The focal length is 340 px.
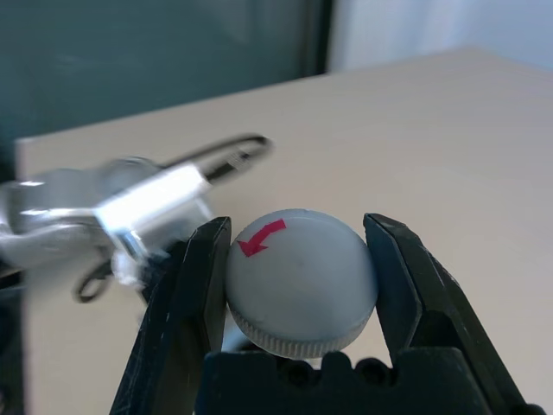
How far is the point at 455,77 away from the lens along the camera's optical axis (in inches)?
34.74

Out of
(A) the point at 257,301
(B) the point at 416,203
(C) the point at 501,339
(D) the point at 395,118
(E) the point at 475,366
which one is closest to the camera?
(E) the point at 475,366

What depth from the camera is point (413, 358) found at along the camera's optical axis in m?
0.061

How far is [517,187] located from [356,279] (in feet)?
1.821

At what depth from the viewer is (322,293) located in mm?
102

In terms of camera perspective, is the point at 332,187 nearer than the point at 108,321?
No

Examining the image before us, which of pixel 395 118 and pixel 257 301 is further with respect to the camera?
pixel 395 118

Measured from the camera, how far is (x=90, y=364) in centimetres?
31.5

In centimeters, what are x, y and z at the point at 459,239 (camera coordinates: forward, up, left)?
(44.2, -4.3, -24.6)

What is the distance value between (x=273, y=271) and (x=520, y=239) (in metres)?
0.470

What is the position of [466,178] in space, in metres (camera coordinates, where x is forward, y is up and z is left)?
(0.543, 0.046, -0.313)

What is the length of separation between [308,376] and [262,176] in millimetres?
488

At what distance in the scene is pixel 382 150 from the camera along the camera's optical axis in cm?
60.7

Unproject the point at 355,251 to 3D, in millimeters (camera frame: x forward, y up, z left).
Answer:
(112, -15, -28)

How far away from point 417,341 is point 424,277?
0.052 ft

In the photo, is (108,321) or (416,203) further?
(416,203)

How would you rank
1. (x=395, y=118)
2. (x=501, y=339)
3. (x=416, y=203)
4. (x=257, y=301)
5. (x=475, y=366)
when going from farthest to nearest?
(x=395, y=118) > (x=416, y=203) > (x=501, y=339) > (x=257, y=301) > (x=475, y=366)

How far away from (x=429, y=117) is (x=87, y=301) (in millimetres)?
695

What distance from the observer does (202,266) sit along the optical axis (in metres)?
0.091

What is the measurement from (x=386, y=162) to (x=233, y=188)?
26.2 centimetres

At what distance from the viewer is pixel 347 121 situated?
68.9cm

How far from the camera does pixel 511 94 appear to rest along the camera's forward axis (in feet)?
2.623

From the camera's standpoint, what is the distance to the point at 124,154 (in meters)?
0.587
